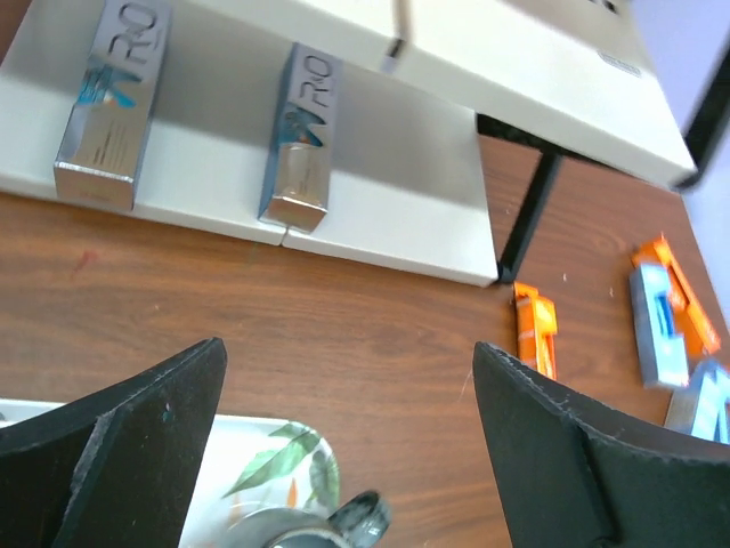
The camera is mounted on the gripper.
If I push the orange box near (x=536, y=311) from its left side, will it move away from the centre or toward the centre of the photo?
away from the centre

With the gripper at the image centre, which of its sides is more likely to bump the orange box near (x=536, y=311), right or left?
right

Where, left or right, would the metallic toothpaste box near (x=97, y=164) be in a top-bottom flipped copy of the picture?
left

